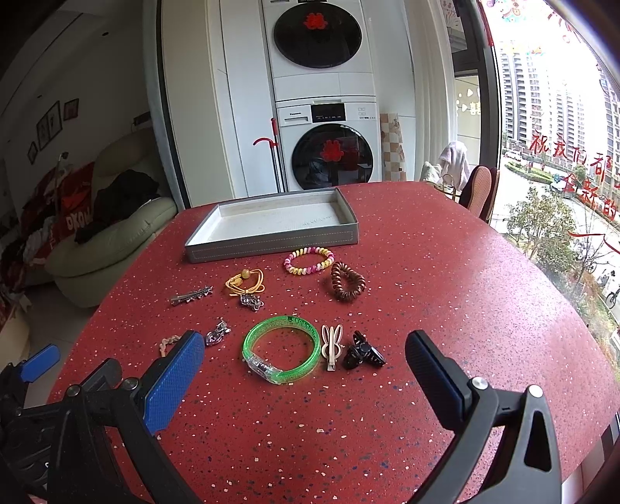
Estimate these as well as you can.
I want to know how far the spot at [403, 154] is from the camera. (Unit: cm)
~135.9 centimetres
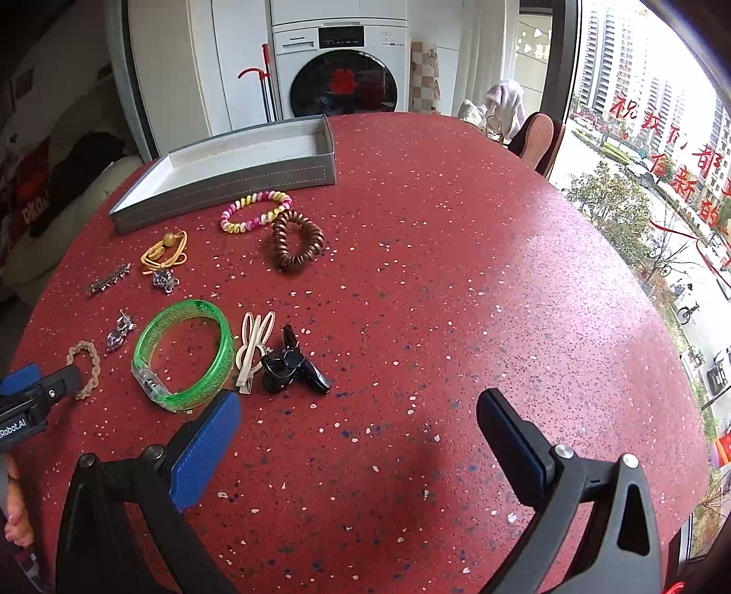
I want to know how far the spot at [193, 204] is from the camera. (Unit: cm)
~25.8 centimetres
